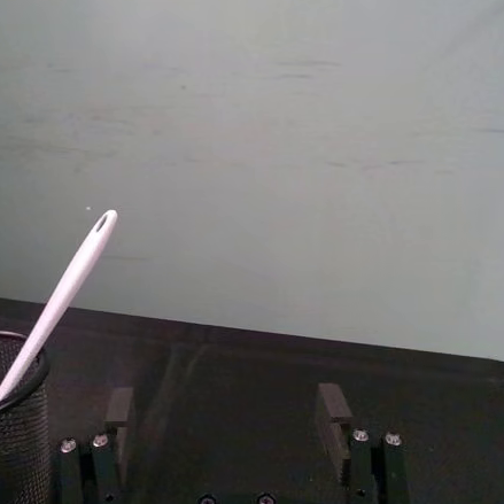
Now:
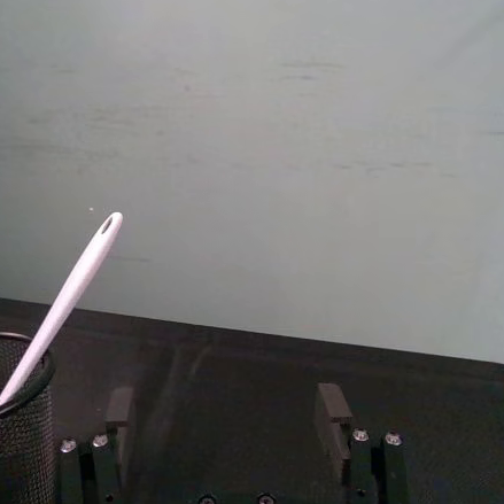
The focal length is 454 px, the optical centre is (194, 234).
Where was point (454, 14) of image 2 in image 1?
[450, 12]
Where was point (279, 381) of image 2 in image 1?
[277, 380]
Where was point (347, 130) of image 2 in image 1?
[344, 128]
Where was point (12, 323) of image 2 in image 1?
[7, 322]
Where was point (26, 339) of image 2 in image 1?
[22, 337]
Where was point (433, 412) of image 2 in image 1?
[431, 410]
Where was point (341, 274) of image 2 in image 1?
[339, 273]
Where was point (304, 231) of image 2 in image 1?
[302, 230]
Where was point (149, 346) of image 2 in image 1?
[147, 345]
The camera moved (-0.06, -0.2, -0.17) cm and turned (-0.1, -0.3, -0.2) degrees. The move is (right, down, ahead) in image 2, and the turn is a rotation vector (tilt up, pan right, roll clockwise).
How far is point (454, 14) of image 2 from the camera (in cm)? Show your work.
Match in image 1: (450, 12)
Lens distortion: small
Without the rotation = (450, 12) rotated by (0.1, 0.3, 0.2) degrees = (454, 11)
Parallax in y = 11 - 14 = -3 px, too small to triangulate
Estimated depth ≈ 61.5 cm
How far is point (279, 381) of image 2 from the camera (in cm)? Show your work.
Match in image 1: (277, 380)
Lens distortion: small
Without the rotation = (277, 380) rotated by (0.1, 0.3, 0.2) degrees = (279, 380)
Parallax in y = 380 - 381 = -1 px, too small to triangulate
Estimated depth ≈ 40.4 cm
